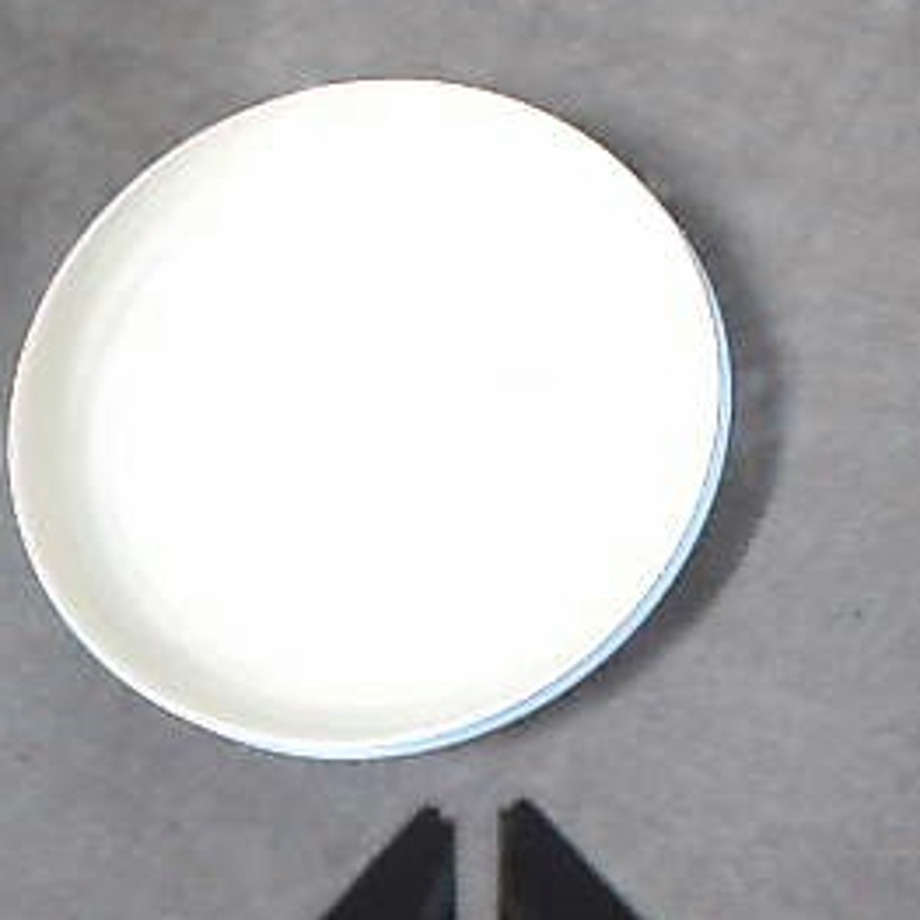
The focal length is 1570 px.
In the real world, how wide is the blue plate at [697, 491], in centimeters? 20.3cm.
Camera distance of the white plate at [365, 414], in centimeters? 46.7cm.
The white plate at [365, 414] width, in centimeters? 20.3cm.
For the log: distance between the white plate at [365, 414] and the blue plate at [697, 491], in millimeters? 106mm.
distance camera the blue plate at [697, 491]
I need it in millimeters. 419mm.
